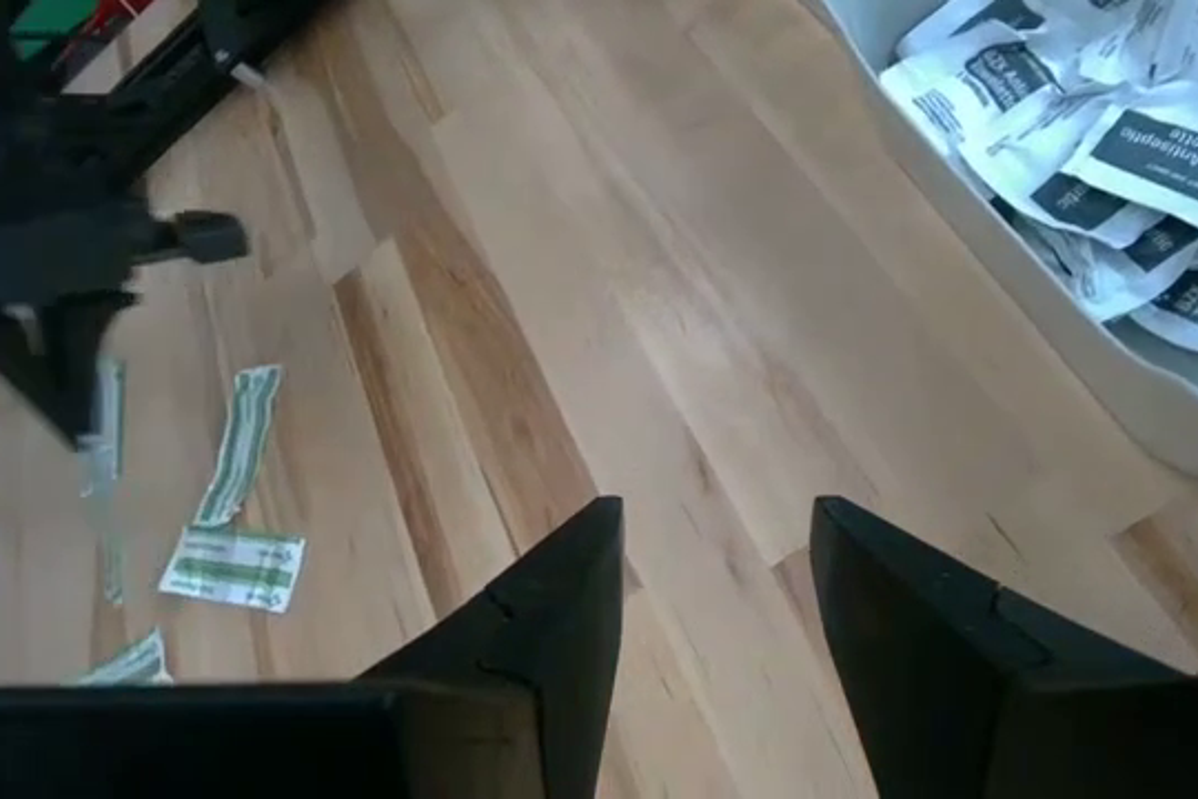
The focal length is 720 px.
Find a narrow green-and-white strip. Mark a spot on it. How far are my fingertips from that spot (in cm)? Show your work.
Where the fingertips would meet: at (727, 521), depth: about 10.9 cm
Narrow green-and-white strip: at (258, 380), depth: about 38.6 cm
Forward = object depth - fingertip depth = 38.6 - 10.9 = 27.7 cm
Right of the fingertips: about -22.6 cm
Down from the fingertips: about -2.8 cm
Straight-line distance = sqrt(forward^2 + right^2 + down^2) = sqrt(27.7^2 + (-22.6)^2 + (-2.8)^2) = 35.9 cm
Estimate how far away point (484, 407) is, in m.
0.317
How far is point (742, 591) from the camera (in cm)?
24.6
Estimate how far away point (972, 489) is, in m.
0.226
